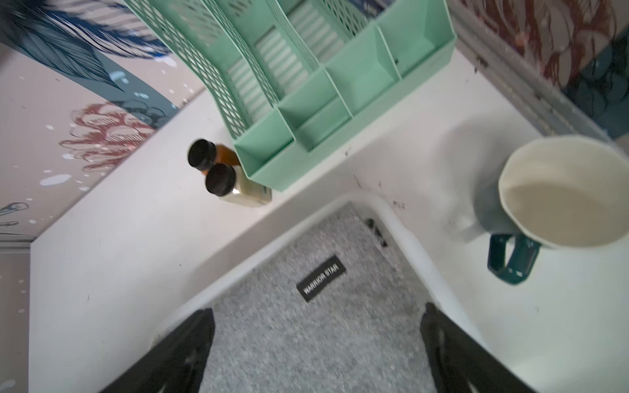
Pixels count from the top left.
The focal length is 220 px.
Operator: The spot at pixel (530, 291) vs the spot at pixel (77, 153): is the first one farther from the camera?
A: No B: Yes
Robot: A
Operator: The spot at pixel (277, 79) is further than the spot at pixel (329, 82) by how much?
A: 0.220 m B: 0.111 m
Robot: B
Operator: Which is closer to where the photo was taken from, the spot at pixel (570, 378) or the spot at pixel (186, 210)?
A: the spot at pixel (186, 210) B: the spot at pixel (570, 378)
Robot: B
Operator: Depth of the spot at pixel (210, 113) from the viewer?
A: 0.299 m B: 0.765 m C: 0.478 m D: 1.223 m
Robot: C
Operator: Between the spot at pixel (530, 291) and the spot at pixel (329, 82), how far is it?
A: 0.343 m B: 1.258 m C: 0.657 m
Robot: A
